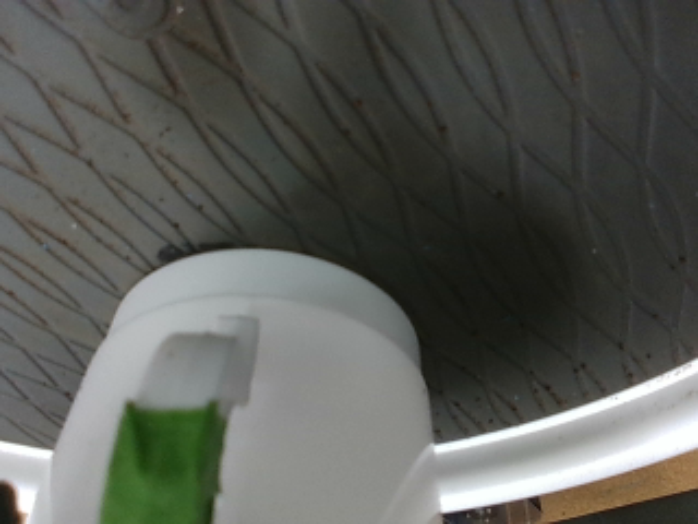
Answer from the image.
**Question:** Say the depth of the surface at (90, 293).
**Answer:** 13 cm

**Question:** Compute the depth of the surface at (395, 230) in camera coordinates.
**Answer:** 12 cm

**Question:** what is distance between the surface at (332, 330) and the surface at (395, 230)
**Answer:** 2 cm

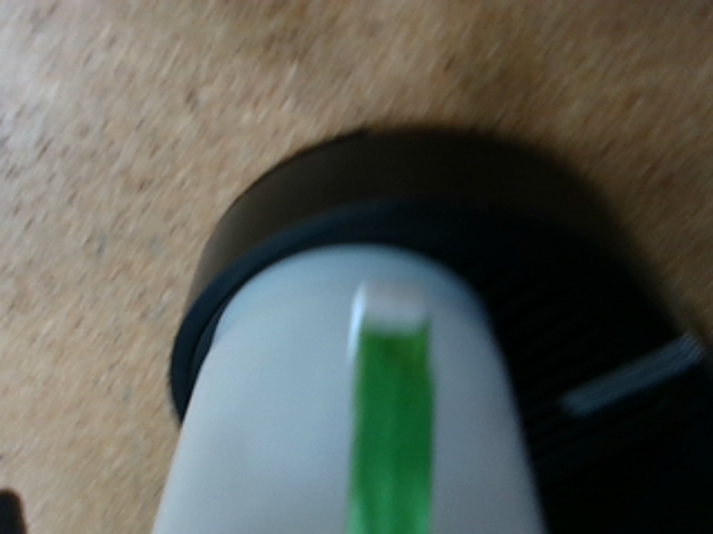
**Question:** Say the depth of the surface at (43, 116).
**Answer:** 15 cm

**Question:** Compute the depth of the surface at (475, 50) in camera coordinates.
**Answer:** 14 cm

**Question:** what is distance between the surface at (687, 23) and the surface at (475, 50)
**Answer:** 4 cm

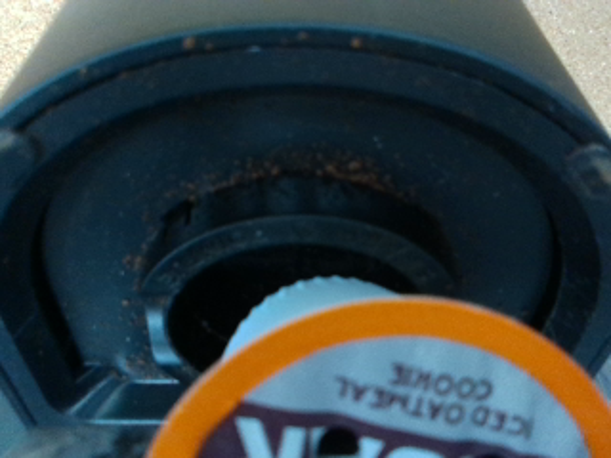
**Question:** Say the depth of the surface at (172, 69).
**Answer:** 7 cm

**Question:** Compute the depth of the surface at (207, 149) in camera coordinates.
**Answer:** 9 cm

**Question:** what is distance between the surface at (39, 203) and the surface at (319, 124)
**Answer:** 4 cm

